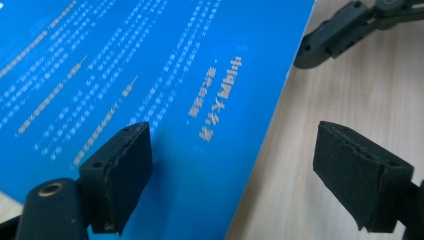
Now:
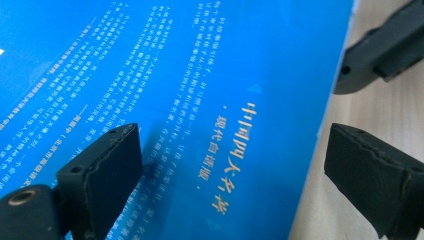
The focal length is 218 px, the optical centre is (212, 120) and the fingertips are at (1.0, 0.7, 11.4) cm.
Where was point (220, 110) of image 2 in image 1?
[211, 62]
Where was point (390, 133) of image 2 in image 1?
[341, 104]
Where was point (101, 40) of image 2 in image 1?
[100, 1]
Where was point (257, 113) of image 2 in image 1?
[242, 65]
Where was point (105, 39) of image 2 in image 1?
[104, 1]
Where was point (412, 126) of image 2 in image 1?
[357, 99]
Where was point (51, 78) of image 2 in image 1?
[51, 32]
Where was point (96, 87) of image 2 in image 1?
[95, 40]
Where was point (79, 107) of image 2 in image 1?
[79, 57]
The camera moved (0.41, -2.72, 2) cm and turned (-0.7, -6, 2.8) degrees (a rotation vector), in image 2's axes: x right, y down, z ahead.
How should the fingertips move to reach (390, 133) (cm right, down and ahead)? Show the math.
Match in image 1: (341, 104)
Lens distortion: small
Corrected for the turn = (341, 104) rotated by (0.7, 6, -2.8) degrees = (373, 93)
Shift in y = 93 − 133 = -40 px
Pixels from centre = 93 − 120 = -27 px
Depth = (focal length × move down − pixels from centre × move ahead) / shift = (218 × (-2.72) − (-27) × 2) / (-40) = (-592.96 − (-54)) / (-40) = -538.96 / (-40) = 13.5 cm
Right of the camera ≈ 11.2 cm
Down from the camera ≈ 0.8 cm
Offset = (right, down, depth) − fingertips = (11.2, 0.8, 13.5) − (1.0, 0.7, 11.4) = (10.2, 0.1, 2.1) cm
Between the fingers? no
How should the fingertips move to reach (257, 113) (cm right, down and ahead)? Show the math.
Match in image 1: (242, 65)
Lens distortion: small
Corrected for the turn = (242, 65) rotated by (0.7, 6, -2.8) degrees = (263, 59)
Shift in y = 59 − 113 = -54 px
Pixels from centre = 59 − 120 = -61 px
Depth = (focal length × move down − pixels from centre × move ahead) / shift = (218 × (-2.72) − (-61) × 2) / (-54) = (-592.96 − (-122)) / (-54) = -470.96 / (-54) = 8.7 cm
Right of the camera = (x − centre x) × depth / focal length = (257 − 212) × 8.7 / 218 = 1.8 cm
Down from the camera = (y − centre y) × depth / focal length = (113 − 120) × 8.7 / 218 = -0.3 cm
Offset = (right, down, depth) − fingertips = (1.8, -0.3, 8.7) − (1.0, 0.7, 11.4) = (0.8, -1.0, -2.7) cm
Between the fingers? maybe
